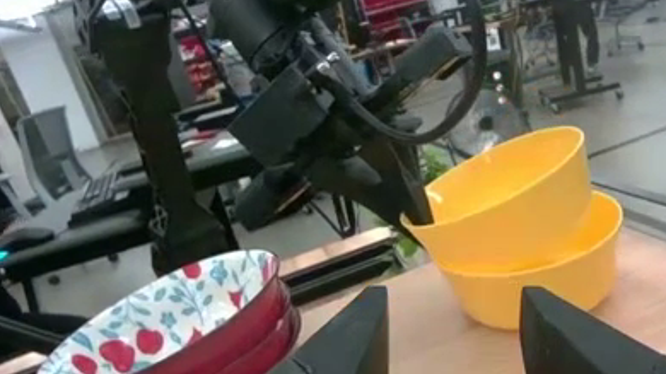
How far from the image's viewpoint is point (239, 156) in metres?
1.198

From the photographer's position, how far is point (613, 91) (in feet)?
13.938

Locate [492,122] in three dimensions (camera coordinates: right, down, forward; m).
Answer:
(1.001, -0.404, 3.376)

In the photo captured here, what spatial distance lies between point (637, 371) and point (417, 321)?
30.9cm

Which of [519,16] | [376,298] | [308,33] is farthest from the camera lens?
[519,16]

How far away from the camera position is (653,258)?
1.124 feet

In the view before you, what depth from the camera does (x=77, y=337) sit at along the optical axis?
0.304 m

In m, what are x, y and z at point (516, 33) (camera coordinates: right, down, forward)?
(1.421, -1.185, 4.165)

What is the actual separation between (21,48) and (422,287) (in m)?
4.582

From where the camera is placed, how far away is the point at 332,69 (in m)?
0.331

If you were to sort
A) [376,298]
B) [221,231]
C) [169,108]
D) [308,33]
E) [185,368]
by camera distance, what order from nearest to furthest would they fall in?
[376,298], [185,368], [308,33], [169,108], [221,231]

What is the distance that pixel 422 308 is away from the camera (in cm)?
38.0

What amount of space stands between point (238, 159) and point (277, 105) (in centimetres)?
91.2

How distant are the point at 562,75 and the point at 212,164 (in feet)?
12.067

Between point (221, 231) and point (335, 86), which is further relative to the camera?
point (221, 231)

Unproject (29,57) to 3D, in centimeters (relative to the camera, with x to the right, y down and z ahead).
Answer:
(-214.7, -92.4, 427.5)

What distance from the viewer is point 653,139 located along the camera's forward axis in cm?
314.8

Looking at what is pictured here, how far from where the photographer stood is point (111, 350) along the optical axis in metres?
0.310

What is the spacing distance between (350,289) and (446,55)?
1.693 feet

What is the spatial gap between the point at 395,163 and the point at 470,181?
64 millimetres

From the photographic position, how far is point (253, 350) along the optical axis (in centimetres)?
25.2

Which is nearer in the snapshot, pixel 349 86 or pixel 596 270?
pixel 596 270

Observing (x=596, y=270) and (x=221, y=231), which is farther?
(x=221, y=231)
